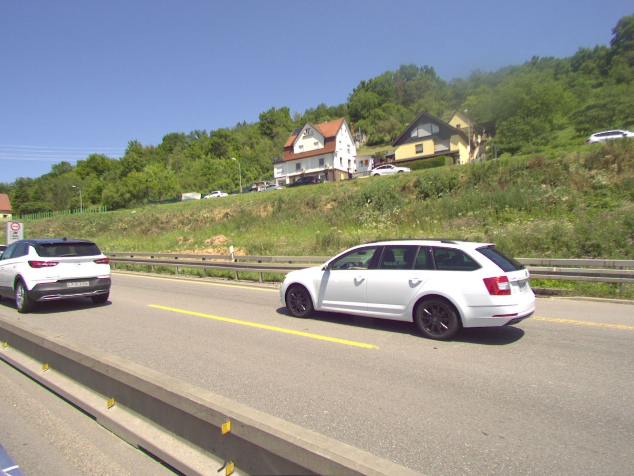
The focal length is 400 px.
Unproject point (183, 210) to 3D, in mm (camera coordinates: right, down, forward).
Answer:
(-18013, -3568, 52075)

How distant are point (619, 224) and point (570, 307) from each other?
1085 cm

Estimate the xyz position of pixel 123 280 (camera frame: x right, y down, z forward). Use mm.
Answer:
(-3954, 831, 7809)

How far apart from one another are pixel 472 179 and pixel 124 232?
43105mm

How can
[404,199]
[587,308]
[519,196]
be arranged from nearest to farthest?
[587,308] < [519,196] < [404,199]

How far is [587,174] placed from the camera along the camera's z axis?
83.0 ft

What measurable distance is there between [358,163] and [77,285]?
208 ft

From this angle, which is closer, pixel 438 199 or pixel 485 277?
pixel 485 277

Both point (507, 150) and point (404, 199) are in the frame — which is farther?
point (507, 150)

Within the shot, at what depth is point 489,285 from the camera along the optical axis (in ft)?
18.0

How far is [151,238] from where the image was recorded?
150 ft

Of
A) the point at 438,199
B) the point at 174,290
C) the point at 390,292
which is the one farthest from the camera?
the point at 438,199

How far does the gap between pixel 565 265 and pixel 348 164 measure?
66.4m

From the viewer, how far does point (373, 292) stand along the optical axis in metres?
6.57

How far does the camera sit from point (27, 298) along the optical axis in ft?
25.7

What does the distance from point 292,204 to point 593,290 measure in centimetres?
3580

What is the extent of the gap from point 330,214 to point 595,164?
1815 cm

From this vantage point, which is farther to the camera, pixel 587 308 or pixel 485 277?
pixel 485 277

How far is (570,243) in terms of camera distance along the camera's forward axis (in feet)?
44.8

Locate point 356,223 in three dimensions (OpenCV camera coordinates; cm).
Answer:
(302, -107, 3120)

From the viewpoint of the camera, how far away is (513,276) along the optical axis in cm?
538

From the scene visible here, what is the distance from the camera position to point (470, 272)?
5703mm

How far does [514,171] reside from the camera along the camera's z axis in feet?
92.3
